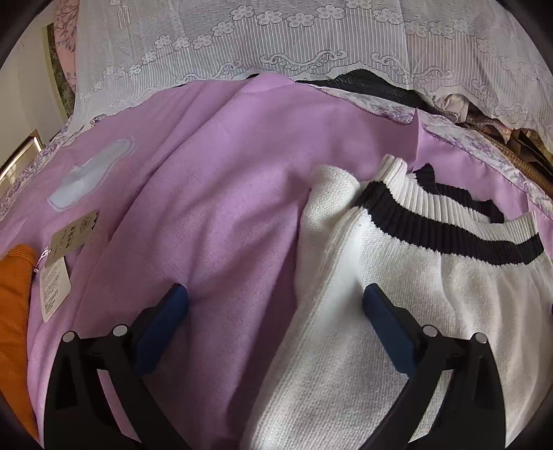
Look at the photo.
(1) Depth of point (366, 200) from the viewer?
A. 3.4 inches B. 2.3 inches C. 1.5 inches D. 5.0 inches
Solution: D. 5.0 inches
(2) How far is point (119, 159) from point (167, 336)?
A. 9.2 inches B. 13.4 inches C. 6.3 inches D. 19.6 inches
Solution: A. 9.2 inches
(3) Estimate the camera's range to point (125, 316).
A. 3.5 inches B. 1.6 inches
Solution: A. 3.5 inches
